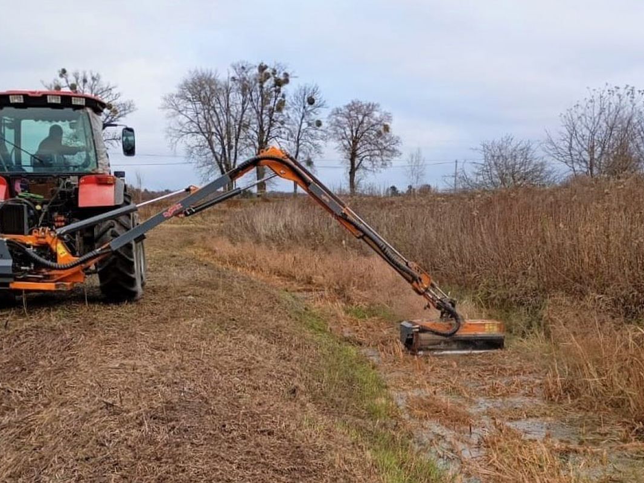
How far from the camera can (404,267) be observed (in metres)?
6.60

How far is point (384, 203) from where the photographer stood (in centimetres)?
1552

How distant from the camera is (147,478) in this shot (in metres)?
2.88

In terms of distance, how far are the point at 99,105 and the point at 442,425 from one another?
17.4 ft

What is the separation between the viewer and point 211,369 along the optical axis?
443 cm

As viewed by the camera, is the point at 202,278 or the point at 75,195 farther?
the point at 202,278

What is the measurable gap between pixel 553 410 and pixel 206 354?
9.45ft

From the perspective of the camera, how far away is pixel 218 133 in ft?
148

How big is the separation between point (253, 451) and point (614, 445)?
105 inches

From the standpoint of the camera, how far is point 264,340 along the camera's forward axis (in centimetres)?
580

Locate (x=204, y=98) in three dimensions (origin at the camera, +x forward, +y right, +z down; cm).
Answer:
(4485, -868, -1058)

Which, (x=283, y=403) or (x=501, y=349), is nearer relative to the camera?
(x=283, y=403)

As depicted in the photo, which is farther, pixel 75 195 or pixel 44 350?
pixel 75 195

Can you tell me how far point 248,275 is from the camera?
38.7 ft

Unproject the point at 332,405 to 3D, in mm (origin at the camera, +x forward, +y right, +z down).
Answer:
(4562, 78, 1239)

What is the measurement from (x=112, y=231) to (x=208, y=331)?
4.94ft

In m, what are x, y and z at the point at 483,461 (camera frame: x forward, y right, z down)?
(3.95, 1.06, 1.44)

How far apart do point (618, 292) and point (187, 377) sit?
491 cm

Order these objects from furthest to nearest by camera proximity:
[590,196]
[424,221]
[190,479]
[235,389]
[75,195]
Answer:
[424,221]
[590,196]
[75,195]
[235,389]
[190,479]

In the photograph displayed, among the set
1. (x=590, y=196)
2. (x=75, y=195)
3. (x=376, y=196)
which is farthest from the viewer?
(x=376, y=196)

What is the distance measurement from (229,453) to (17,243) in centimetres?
347

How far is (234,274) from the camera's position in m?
10.6

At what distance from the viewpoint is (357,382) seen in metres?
5.41
